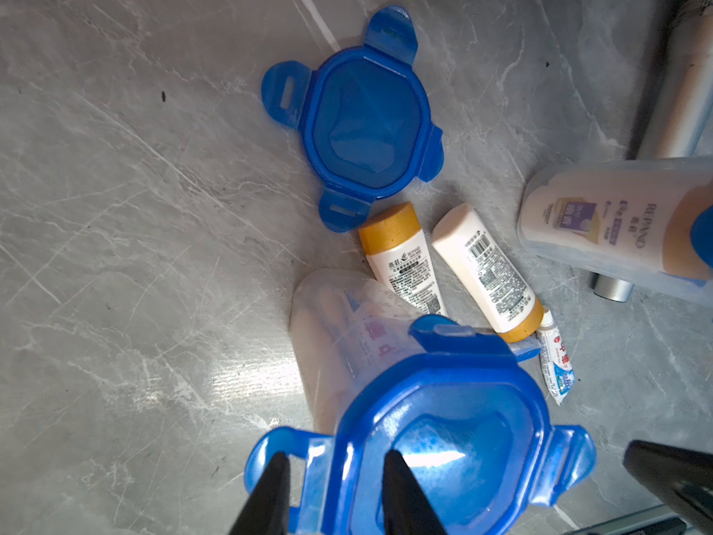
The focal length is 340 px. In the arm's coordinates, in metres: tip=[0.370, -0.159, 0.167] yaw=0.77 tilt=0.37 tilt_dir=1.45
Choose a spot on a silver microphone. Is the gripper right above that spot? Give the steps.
Silver microphone: at (699, 73)
Spot straight below the gripper: (332, 453)
Gap right in the image ≈ 0.311 m
Gap up in the image ≈ 0.147 m
Image right, in the arm's axes = (cos(yaw), sin(yaw)) = (cos(0.77), sin(0.77)) = (0.718, 0.696)
Image up, in the arm's axes = (-sin(yaw), cos(yaw)) = (-0.696, 0.718)
Move = gap right × image right + gap up × image up = 0.311 × (0.718, 0.696) + 0.147 × (-0.696, 0.718) = (0.121, 0.322) m
Target = tip + move = (0.370, -0.159) + (0.121, 0.322) = (0.491, 0.163) m
Length of the move = √(0.121² + 0.322²) = 0.344 m
Lined up (within 0.02 m)? 0.344 ≥ 0.02, so no
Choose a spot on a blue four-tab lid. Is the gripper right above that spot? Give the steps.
Blue four-tab lid: at (442, 452)
Spot straight below the gripper: (332, 453)
Gap right in the image ≈ 0.037 m
Gap up in the image ≈ -0.007 m
Image right, in the arm's axes = (cos(yaw), sin(yaw)) = (cos(0.77), sin(0.77)) = (0.718, 0.696)
Image up, in the arm's axes = (-sin(yaw), cos(yaw)) = (-0.696, 0.718)
Move = gap right × image right + gap up × image up = 0.037 × (0.718, 0.696) + (-0.007) × (-0.696, 0.718) = (0.031, 0.021) m
Target = tip + move = (0.370, -0.159) + (0.031, 0.021) = (0.401, -0.138) m
Length of the move = √(0.031² + 0.021²) = 0.037 m
Lined up (within 0.02 m)? 0.037 ≥ 0.02, so no
